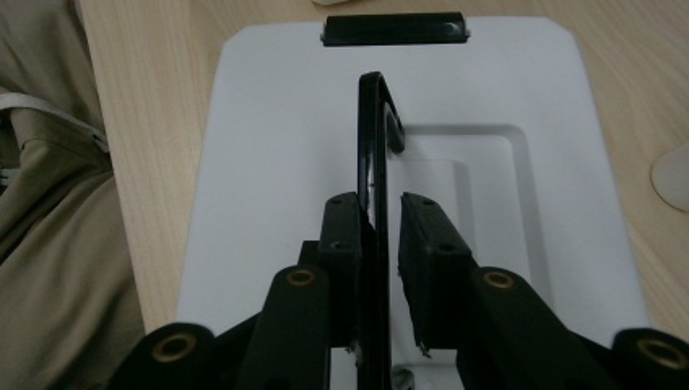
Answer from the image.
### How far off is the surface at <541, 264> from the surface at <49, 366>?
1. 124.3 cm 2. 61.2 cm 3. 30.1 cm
3. 30.1 cm

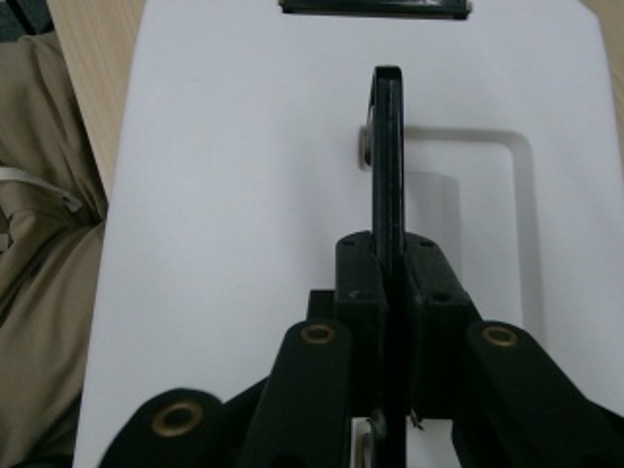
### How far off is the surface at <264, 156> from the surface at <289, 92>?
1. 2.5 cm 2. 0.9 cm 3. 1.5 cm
1. 2.5 cm

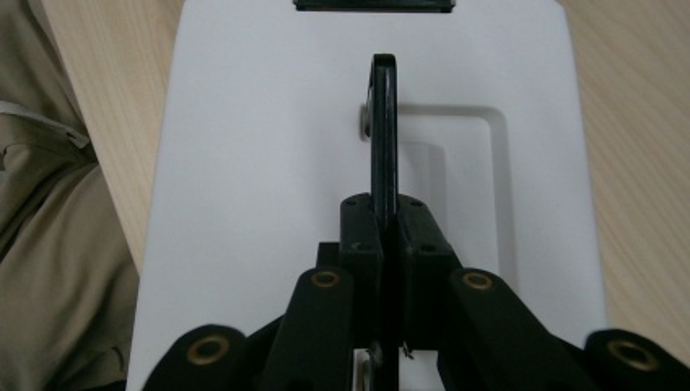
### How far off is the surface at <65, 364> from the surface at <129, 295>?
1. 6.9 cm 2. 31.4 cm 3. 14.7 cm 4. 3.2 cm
1. 6.9 cm

